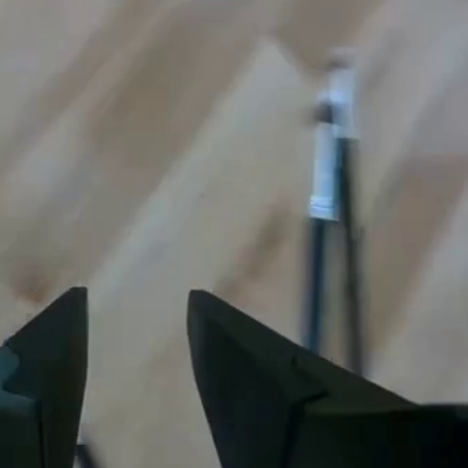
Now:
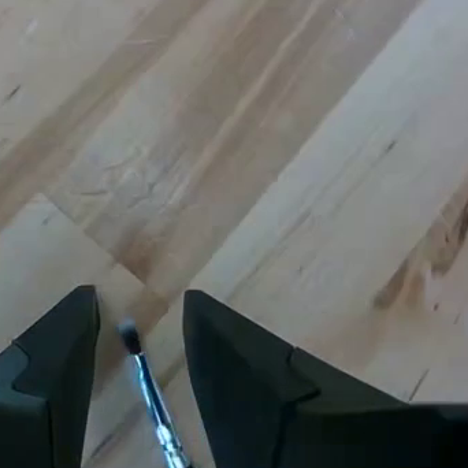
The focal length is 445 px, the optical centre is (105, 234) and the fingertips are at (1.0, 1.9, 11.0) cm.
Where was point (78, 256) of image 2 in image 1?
out of view
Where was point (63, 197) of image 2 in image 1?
out of view
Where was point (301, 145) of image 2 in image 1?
[159, 182]
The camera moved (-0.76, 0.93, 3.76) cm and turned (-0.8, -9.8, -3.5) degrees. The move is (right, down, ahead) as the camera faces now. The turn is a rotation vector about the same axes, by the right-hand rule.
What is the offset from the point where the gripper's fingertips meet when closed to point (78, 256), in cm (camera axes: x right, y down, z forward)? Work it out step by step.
In image 1: out of view, so can't triangulate
Estimated depth ~ 10.1 cm
Right of the camera = (x - centre x) * depth / focal length = (78 - 105) * 10.1 / 445 = -0.6 cm
Down from the camera = (y - centre y) * depth / focal length = (256 - 234) * 10.1 / 445 = 0.5 cm
Offset = (right, down, depth) - fingertips = (-0.6, 0.5, 10.1) - (1.0, 1.9, 11.0) = (-1.6, -1.4, -0.9) cm
Would the fingertips close on that exact spot? maybe
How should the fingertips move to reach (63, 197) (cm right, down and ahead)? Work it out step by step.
In image 1: out of view, so can't triangulate
Estimated depth ~ 10.0 cm
Right of the camera = (x - centre x) * depth / focal length = (63 - 105) * 10.0 / 445 = -0.9 cm
Down from the camera = (y - centre y) * depth / focal length = (197 - 234) * 10.0 / 445 = -0.8 cm
Offset = (right, down, depth) - fingertips = (-0.9, -0.8, 10.0) - (1.0, 1.9, 11.0) = (-1.9, -2.7, -1.0) cm
Would the fingertips close on that exact spot? no
